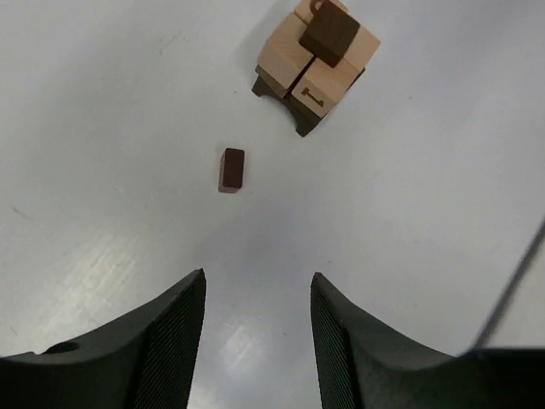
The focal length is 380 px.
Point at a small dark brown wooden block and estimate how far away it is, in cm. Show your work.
Location: (232, 160)
Edge pixels: (229, 193), (233, 149)
Apparent size = sqrt((233 - 229)^2 + (193 - 149)^2) = 44 px
Physical size ≈ 3.2 cm
Depth = focal length * physical size / apparent size = 380 * 3.2 / 44 = 27.6 cm
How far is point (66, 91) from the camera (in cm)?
28.1
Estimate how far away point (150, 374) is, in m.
0.09
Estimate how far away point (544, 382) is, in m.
0.03
